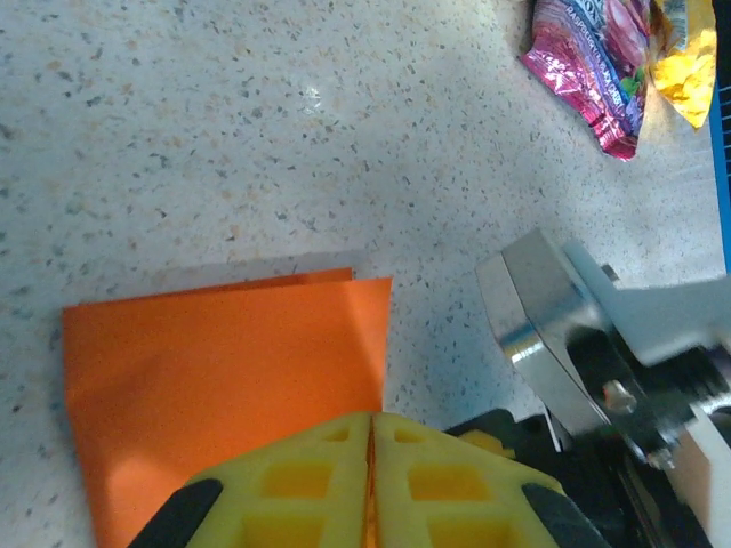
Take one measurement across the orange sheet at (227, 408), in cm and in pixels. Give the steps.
True size ≈ 9.7 cm
Opposite edges: (73, 430), (381, 387)
Apparent size = √((381 - 73)² + (430 - 387)²) = 311 px
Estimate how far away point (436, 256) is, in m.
0.20
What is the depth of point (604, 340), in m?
0.09
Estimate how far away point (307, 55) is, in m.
0.16
